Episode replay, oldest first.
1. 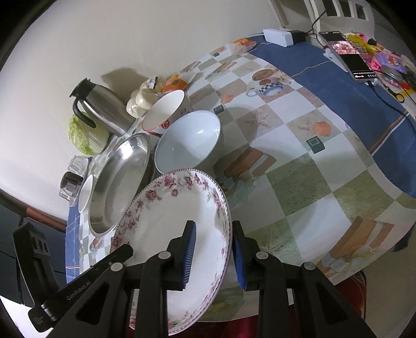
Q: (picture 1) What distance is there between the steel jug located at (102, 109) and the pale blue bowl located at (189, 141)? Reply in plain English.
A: It comes to 415 millimeters.
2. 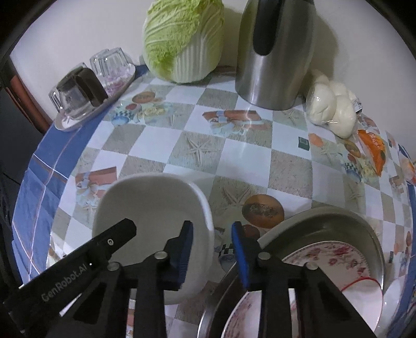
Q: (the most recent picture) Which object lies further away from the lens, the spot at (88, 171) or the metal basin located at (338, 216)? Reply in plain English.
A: My answer is the spot at (88, 171).
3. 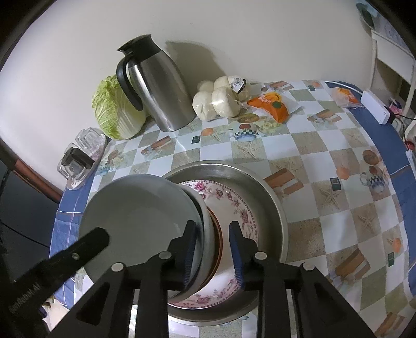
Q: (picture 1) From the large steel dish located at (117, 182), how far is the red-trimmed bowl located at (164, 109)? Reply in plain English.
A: Roughly 207 millimeters.
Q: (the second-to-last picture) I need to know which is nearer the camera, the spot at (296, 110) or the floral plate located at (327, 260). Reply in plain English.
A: The floral plate located at (327, 260) is nearer.
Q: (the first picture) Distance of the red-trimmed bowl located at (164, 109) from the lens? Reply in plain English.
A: Roughly 331 millimeters from the viewpoint.
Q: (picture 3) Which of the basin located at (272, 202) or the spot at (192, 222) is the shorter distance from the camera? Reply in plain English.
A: The spot at (192, 222) sits closer.
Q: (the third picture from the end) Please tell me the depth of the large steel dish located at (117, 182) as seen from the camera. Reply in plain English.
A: I'd say 340 millimeters.
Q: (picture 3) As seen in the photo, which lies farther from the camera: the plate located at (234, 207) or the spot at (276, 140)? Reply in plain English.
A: The spot at (276, 140), by depth.
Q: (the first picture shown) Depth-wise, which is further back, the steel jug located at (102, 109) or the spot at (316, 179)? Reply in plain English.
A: I'd go with the steel jug located at (102, 109).
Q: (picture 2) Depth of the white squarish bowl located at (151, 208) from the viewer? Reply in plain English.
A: Somewhere near 162 millimeters.
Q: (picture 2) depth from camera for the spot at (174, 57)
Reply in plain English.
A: Maybe 197 millimeters.
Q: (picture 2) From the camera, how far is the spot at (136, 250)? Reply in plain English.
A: 153 millimeters or so.
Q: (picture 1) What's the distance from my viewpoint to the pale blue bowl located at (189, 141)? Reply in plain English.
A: 263 millimeters from the camera.
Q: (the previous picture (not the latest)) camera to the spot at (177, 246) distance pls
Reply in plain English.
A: About 89 millimeters.
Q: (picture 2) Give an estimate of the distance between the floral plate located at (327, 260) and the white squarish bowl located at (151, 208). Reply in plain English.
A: The distance is about 198 millimeters.
